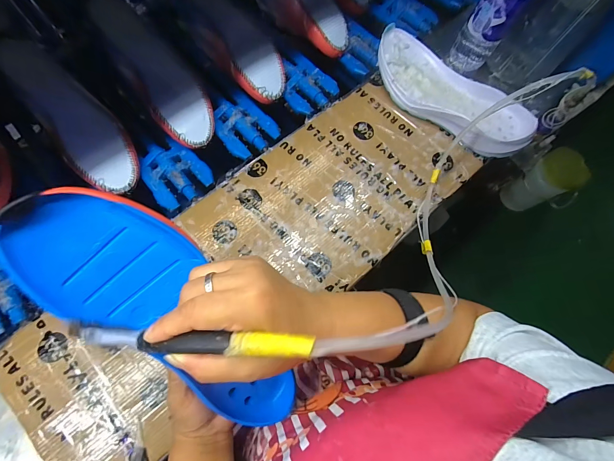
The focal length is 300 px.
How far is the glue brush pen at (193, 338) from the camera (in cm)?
18.7
